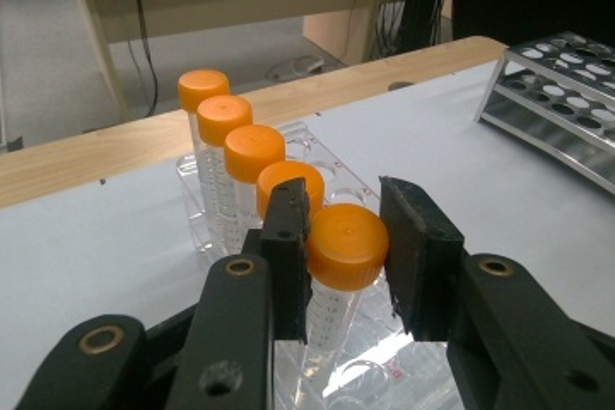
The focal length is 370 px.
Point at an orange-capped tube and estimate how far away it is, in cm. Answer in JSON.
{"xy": [284, 171], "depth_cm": 10.1}
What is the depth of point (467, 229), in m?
0.27
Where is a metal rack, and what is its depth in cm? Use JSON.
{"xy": [598, 125], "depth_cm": 29.5}
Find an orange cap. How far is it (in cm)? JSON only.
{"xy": [347, 245], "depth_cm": 8.6}
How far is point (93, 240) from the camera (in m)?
0.24
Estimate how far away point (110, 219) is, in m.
0.25
